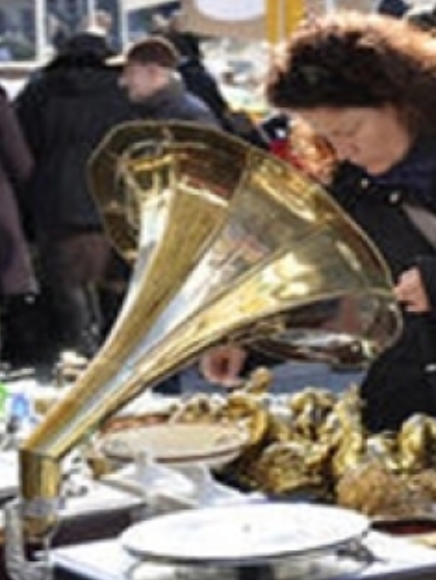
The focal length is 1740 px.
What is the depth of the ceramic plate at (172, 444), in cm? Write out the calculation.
Opposite edges: (98, 442), (247, 445)
Actual size ≈ 19.6 cm
Size in the image = √((247 − 98)² + (445 − 442)²) = 149 px
Distance = focal length × actual size ÷ size in the image = 1740 × 19.6 ÷ 149 = 228.9 cm
